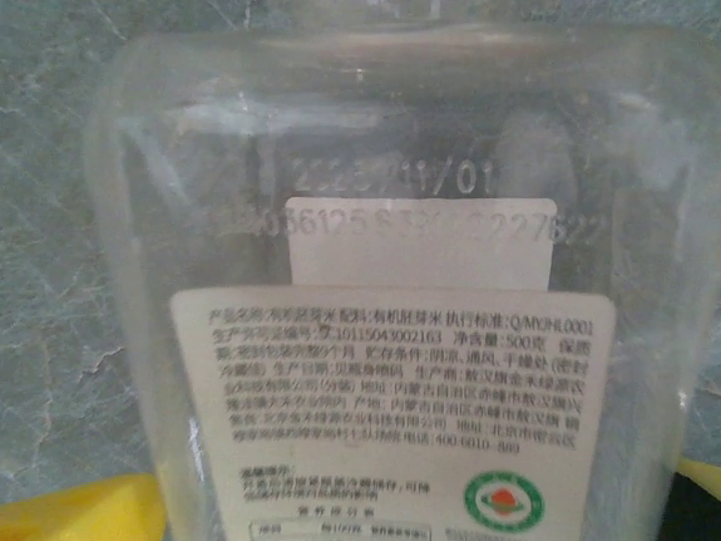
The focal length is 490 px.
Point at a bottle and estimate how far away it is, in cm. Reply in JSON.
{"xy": [346, 176], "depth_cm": 10.2}
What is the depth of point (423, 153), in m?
0.10
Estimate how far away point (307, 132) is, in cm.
10.2
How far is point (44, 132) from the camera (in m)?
0.12
